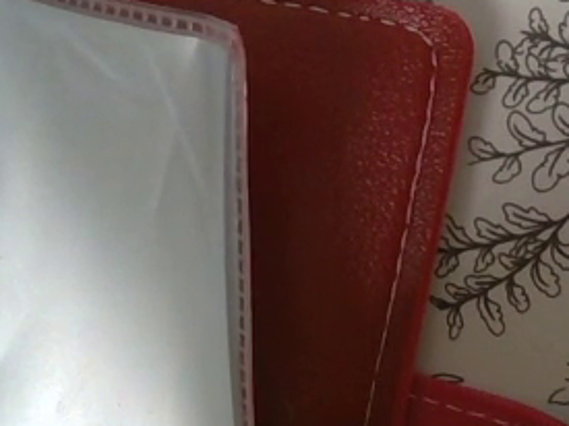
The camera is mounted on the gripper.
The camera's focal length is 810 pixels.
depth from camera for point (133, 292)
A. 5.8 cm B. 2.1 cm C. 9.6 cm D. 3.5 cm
C. 9.6 cm
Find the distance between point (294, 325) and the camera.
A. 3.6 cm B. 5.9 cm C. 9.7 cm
C. 9.7 cm
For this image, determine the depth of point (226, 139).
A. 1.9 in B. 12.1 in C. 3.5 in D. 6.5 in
C. 3.5 in
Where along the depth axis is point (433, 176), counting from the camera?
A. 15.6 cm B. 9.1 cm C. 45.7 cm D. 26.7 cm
B. 9.1 cm
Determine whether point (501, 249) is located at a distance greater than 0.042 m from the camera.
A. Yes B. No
A. Yes
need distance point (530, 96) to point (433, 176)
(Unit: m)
0.014 m
